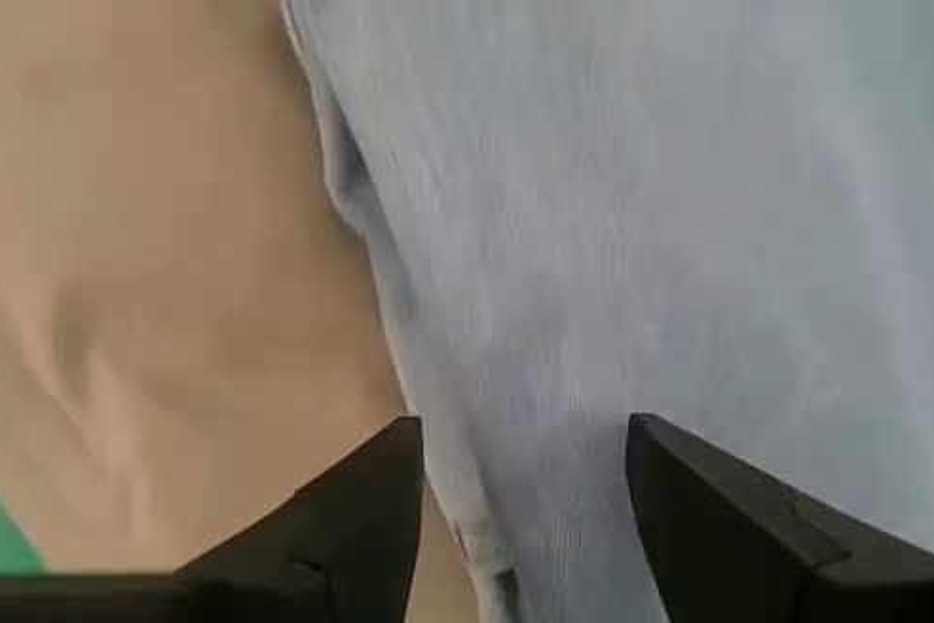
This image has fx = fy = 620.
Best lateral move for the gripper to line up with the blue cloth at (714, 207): right.
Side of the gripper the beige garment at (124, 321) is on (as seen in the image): left
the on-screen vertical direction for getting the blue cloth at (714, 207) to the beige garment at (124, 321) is down
